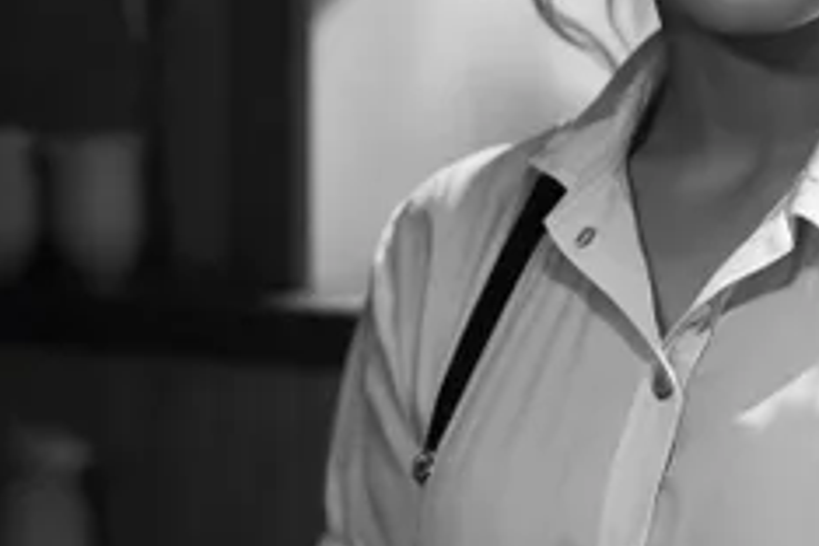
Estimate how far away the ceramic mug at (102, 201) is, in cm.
369.3
